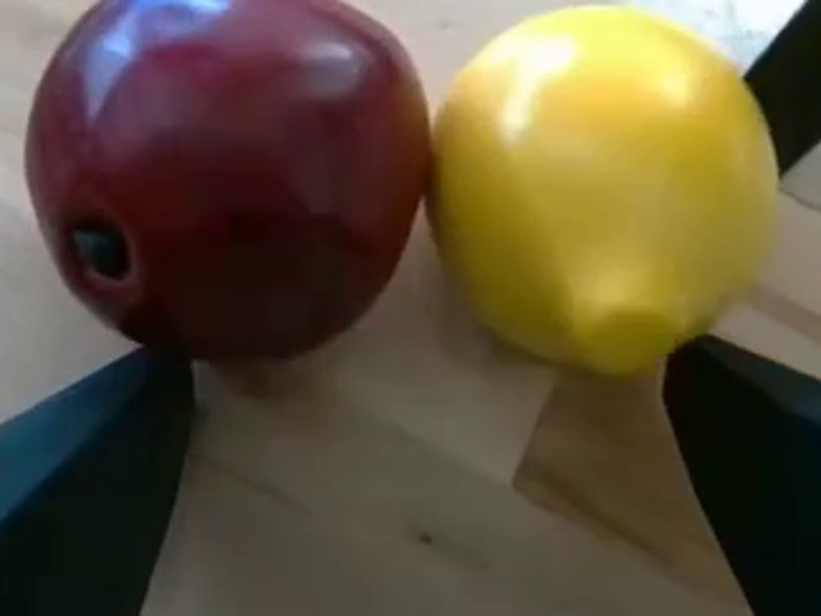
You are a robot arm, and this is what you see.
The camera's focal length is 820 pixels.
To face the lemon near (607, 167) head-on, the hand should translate 1.6 cm to the right and 3.0 cm up.
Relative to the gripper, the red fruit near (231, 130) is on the left.
